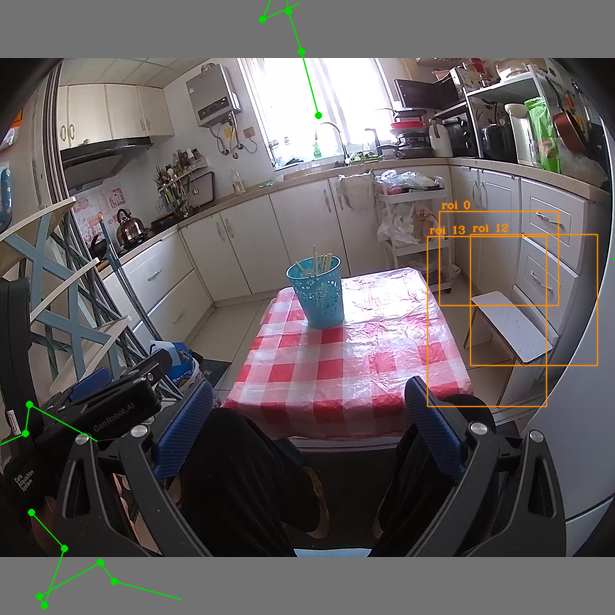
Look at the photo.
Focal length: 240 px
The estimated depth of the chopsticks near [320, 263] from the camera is sixty-two centimetres.
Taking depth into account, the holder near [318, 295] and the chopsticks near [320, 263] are twelve centimetres apart.
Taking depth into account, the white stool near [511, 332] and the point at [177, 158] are two hundred fifty-three centimetres apart.
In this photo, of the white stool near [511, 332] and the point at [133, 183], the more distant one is the point at [133, 183].
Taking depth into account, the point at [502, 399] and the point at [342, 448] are sixty-two centimetres apart.
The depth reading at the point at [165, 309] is one hundred thirty-six centimetres.
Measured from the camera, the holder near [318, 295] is fifty-five centimetres away.
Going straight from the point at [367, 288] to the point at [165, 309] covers one hundred thirty centimetres.
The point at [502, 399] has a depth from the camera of sixty centimetres.
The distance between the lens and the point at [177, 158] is one hundred fifty-two centimetres.
